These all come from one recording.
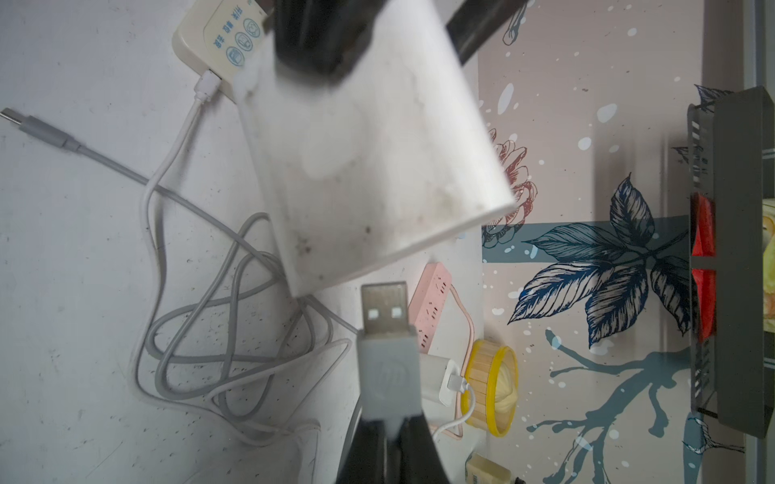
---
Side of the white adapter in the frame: left.
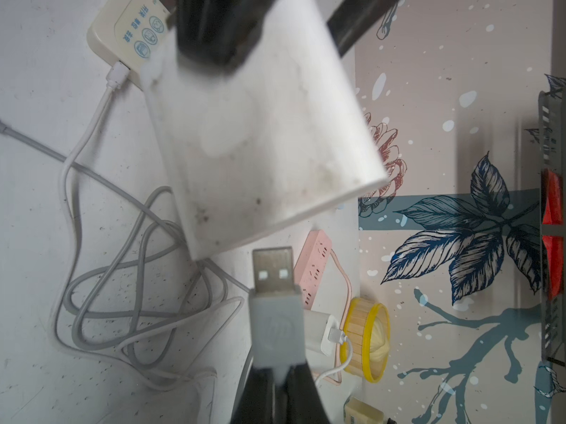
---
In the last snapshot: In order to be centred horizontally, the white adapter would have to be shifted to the right.
